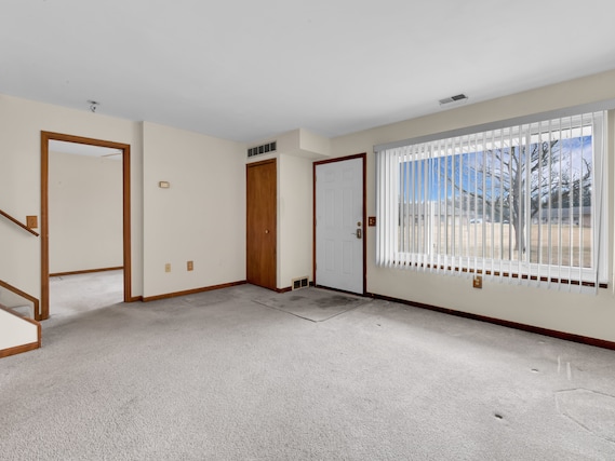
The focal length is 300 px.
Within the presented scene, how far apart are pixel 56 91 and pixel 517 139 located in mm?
4644

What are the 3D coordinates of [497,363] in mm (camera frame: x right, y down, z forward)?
(1505, 1054, 2436)

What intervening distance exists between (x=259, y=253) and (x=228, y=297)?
0.98m

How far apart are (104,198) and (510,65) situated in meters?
7.16

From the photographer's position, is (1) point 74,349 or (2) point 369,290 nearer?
(1) point 74,349

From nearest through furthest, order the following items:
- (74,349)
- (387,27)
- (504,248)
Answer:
1. (387,27)
2. (74,349)
3. (504,248)

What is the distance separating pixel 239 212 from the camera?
17.1 ft

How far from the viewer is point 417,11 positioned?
1906mm

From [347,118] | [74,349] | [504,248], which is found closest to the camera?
[74,349]

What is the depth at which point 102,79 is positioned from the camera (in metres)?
2.75

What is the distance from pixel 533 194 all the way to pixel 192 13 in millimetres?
3238

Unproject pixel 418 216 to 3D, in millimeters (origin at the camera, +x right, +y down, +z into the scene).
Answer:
(1380, -174, 3807)

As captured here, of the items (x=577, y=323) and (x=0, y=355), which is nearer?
(x=0, y=355)

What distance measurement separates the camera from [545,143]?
9.57ft

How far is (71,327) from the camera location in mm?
3109

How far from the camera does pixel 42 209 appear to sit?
3385mm

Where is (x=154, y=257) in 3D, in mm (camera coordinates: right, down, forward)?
(-2120, 374, 4156)

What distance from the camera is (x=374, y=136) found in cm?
430

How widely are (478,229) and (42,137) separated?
16.2 feet

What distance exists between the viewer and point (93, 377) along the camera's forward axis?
215cm

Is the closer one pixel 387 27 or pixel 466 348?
pixel 387 27

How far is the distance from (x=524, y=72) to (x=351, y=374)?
2936 millimetres

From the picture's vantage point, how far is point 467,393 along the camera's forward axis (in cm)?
201
